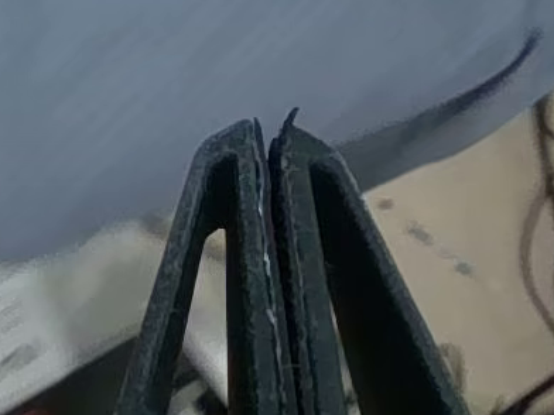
(1) From the camera, how far is point x=84, y=191?
A) 22.1 cm
B) 54.1 cm
C) 34.6 cm
D) 14.1 cm
Solution: C) 34.6 cm
(2) Give the depth of point x=402, y=223 relative to the camera.
A) 65.3 cm
B) 18.2 cm
C) 123.8 cm
D) 34.5 cm
Solution: C) 123.8 cm
(3) When you look at this photo, can you tell me which of the two, point x=272, y=110 or point x=458, y=260, is positioned farther away from the camera that took it?
A) point x=272, y=110
B) point x=458, y=260
Solution: B) point x=458, y=260
(4) Distance from camera to point x=516, y=148: does it exceed 300 cm?
A) No
B) Yes
Solution: A) No
